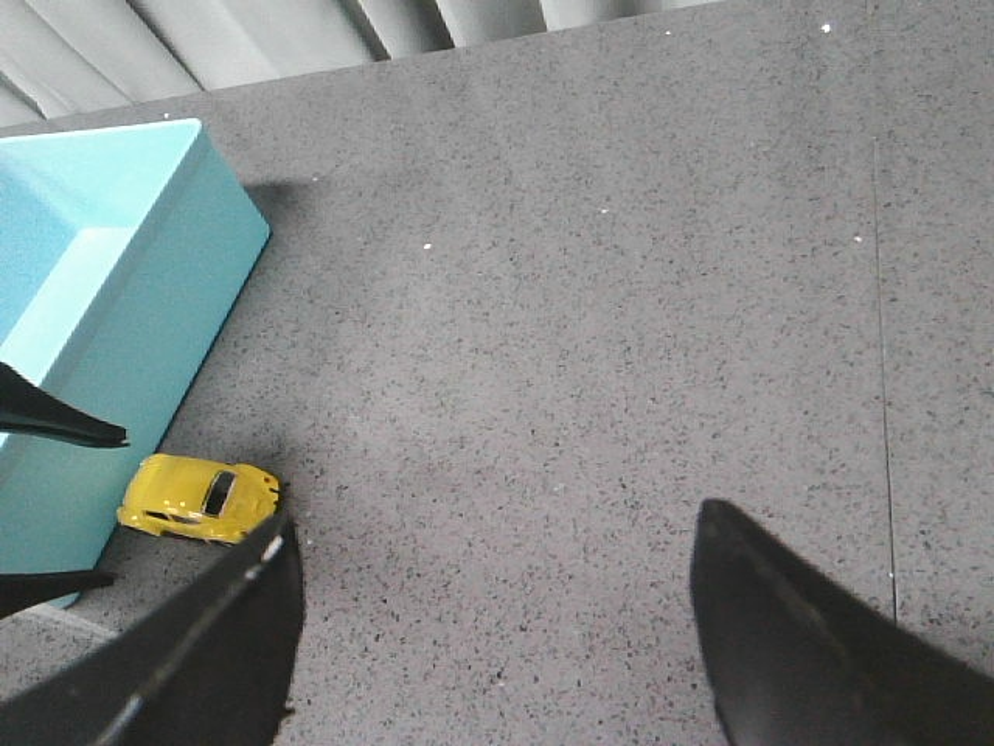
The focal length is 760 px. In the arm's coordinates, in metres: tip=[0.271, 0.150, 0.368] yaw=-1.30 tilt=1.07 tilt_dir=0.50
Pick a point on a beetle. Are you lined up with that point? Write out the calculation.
Beetle: at (199, 498)
Spot straight below the gripper: below the picture
Gap right in the picture ≈ -0.263 m
Gap up in the picture ≈ 0.157 m
Picture right, in the arm's axes = (cos(yaw), sin(yaw)) = (cos(-1.30), sin(-1.30)) = (0.267, -0.964)
Picture up, in the arm's axes = (-sin(yaw), cos(yaw)) = (0.964, 0.267)
Move = gap right × picture right + gap up × picture up = -0.263 × (0.267, -0.964) + 0.157 × (0.964, 0.267) = (0.081, 0.295) m
Target = tip + move = (0.271, 0.150) + (0.081, 0.295) = (0.352, 0.445) m
Distance to move = √(0.081² + 0.295²) = 0.306 m
Lined up (within 0.02 m)? 0.306 ≥ 0.02, so no
